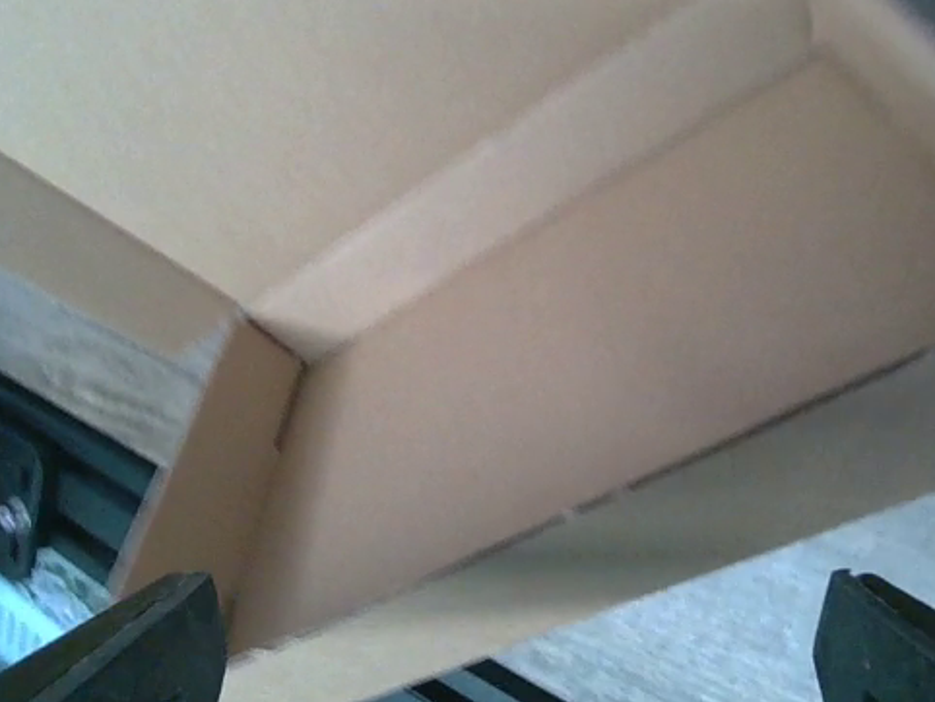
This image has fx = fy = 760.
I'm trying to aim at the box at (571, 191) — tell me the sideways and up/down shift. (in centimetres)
right by 1.5 centimeters, up by 1.8 centimeters
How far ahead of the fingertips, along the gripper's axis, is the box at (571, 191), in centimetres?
15.0 centimeters
